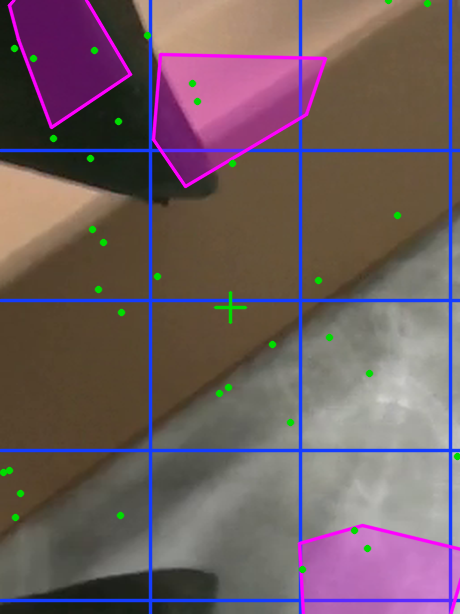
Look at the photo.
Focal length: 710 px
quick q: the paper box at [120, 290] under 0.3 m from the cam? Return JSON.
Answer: {"estimate": true}
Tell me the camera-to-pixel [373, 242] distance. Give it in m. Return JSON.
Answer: {"estimate_m": 0.199}
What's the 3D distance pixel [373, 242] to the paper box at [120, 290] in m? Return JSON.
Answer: {"estimate_m": 0.073}
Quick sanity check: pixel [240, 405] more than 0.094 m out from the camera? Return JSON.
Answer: {"estimate": true}
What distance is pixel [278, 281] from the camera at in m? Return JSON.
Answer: {"estimate_m": 0.190}
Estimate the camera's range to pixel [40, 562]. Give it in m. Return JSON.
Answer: {"estimate_m": 0.174}
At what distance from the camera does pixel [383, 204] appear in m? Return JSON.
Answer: {"estimate_m": 0.195}
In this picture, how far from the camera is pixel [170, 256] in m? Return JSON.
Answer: {"estimate_m": 0.174}
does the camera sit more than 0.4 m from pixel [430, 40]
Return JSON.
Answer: {"estimate": false}
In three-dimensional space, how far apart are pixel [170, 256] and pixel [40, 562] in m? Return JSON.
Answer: {"estimate_m": 0.083}
